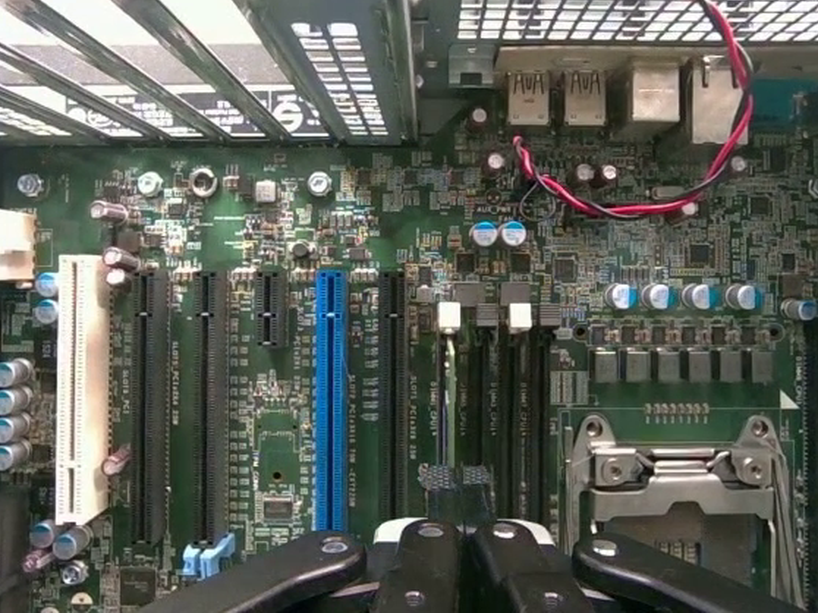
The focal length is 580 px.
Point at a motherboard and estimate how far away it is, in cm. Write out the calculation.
Location: (361, 338)
Edges: (34, 373), (811, 360)
Size in the image = sqrt((811 - 34)^2 + (373 - 360)^2) = 777 px
True size: about 26.7 cm
Distance from the camera = focal length * true size / size in the image = 580 * 26.7 / 777 = 19.9 cm
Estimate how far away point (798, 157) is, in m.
0.20
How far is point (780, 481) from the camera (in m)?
0.19
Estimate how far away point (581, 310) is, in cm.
19.7
